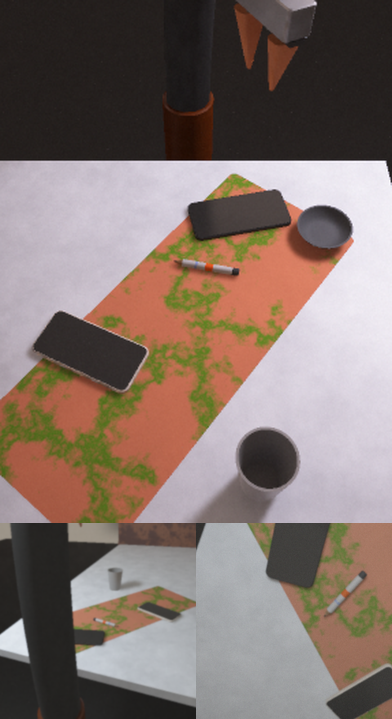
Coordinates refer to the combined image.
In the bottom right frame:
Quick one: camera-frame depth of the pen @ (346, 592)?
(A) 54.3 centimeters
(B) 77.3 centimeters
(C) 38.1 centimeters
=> C
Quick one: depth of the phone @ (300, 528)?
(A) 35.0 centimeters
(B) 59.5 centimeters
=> A
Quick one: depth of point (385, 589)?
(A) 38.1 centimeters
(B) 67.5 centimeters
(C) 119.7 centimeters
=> A
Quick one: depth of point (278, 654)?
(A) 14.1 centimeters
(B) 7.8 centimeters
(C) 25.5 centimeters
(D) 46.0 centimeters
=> D
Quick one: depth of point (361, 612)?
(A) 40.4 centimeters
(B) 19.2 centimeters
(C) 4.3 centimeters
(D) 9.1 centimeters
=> A
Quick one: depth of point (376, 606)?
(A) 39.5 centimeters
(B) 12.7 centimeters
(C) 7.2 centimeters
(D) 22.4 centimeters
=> A
